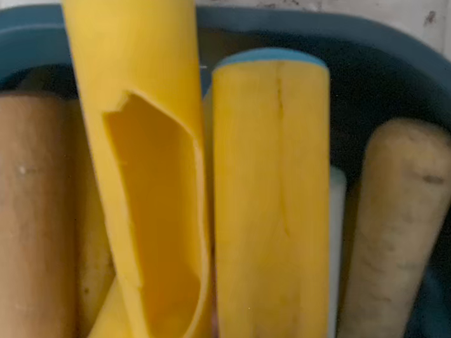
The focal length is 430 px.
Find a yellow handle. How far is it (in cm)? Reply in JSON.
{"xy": [274, 268], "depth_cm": 7.3}
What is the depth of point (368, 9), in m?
0.16
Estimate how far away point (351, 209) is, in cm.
11.6
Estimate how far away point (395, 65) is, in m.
0.10
